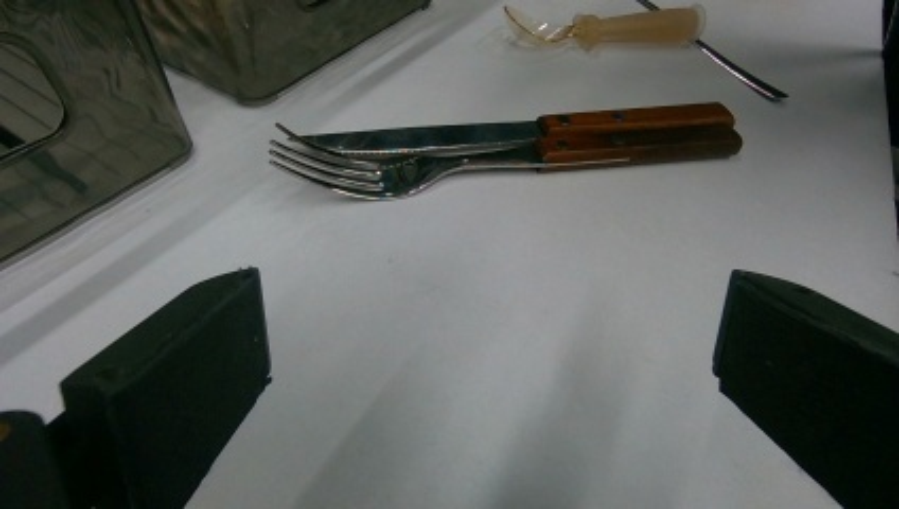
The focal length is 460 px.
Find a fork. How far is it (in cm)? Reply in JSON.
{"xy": [391, 179], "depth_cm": 18.1}
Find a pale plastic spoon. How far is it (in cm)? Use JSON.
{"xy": [666, 26], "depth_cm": 27.0}
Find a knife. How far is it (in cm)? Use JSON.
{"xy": [473, 138], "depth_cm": 19.6}
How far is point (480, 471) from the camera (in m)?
0.12
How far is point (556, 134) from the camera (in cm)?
19.7
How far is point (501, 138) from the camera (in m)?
0.20
